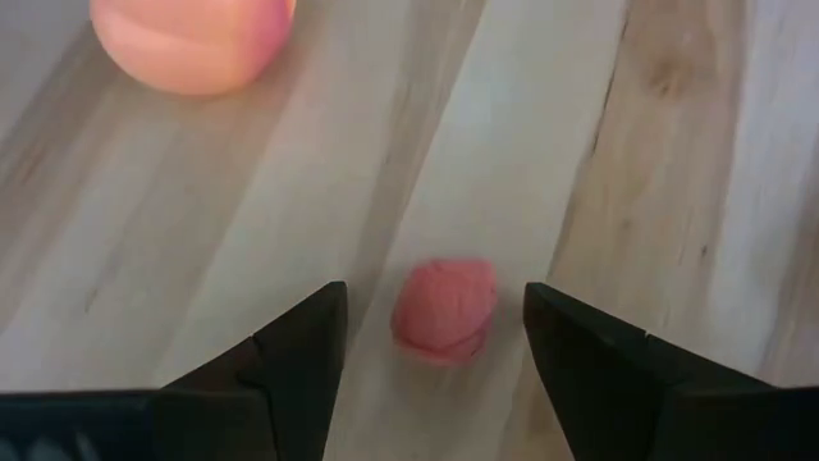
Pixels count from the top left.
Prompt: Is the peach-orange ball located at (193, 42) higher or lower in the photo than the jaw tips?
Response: Higher.

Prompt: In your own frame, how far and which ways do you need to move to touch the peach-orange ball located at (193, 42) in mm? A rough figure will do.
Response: Left 64 mm, up 63 mm and forward 18 mm.

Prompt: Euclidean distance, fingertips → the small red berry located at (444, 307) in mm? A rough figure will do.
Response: 9 mm.

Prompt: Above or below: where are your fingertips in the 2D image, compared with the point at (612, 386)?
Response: Above.

